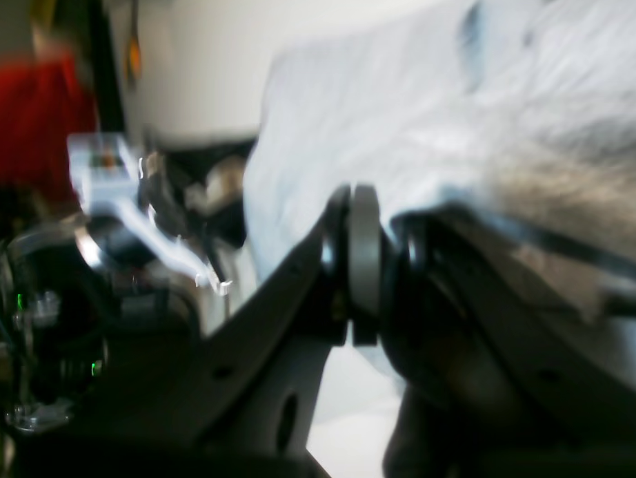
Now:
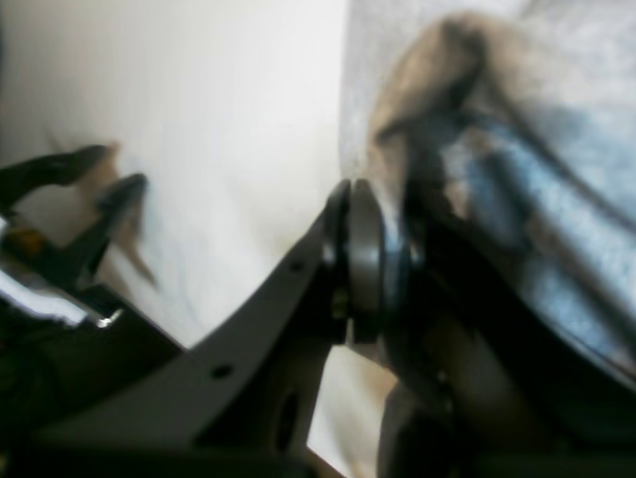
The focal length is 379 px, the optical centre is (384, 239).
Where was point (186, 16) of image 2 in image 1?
[239, 114]
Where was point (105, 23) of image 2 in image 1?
[199, 114]
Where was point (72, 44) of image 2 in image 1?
[178, 125]
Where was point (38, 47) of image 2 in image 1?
[159, 125]
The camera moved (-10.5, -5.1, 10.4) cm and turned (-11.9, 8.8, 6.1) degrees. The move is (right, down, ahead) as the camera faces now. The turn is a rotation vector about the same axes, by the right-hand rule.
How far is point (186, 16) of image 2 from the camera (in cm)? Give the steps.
Match in image 1: (239, 114)
Lens distortion: small
Corrected for the turn = (239, 114) rotated by (11.9, -8.8, -6.1) degrees = (129, 27)
Disparity in x = 129 - 186 = -57 px
Pixels from centre = 129 - 384 = -255 px
Depth = (focal length * move right - pixels from centre * move ahead) / disparity = (379 * (-10.5) - (-255) * 10.4) / (-57) = (-3979.5 - (-2652)) / (-57) = -1327.5 / (-57) = 23.3 cm
